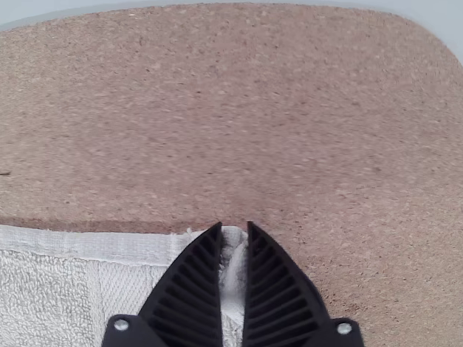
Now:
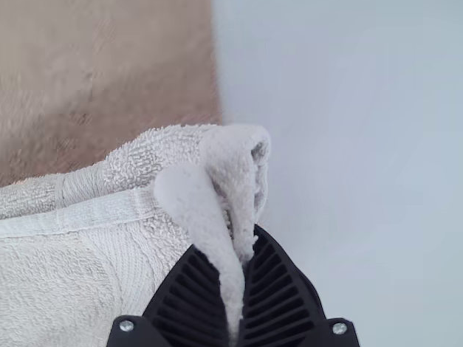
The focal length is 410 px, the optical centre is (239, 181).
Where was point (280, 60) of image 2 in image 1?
out of view
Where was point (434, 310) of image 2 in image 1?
out of view
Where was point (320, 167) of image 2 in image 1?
out of view
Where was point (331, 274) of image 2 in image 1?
out of view
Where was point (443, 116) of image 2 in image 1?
out of view
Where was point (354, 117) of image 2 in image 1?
out of view
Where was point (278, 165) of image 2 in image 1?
out of view
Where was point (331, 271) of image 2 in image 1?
out of view
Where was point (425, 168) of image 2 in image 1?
out of view
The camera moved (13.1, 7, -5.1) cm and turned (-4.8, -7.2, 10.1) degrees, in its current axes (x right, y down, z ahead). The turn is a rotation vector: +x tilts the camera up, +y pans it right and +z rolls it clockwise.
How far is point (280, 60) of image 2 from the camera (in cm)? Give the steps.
Match in image 1: out of view, so can't triangulate
Depth by eye ≈ 16.2 cm
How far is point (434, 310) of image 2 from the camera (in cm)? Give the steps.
Match in image 1: out of view, so can't triangulate
Depth by eye ≈ 16.1 cm
